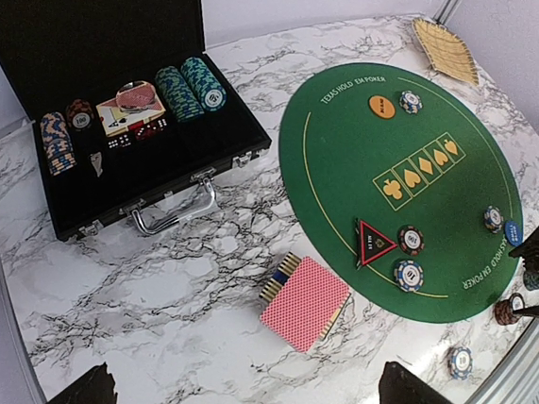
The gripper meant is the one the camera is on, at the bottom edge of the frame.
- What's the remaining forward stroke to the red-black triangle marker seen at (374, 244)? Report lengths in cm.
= 27.6
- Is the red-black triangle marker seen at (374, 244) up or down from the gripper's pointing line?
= down
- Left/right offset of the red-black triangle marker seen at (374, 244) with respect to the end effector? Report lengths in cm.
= right by 16.7
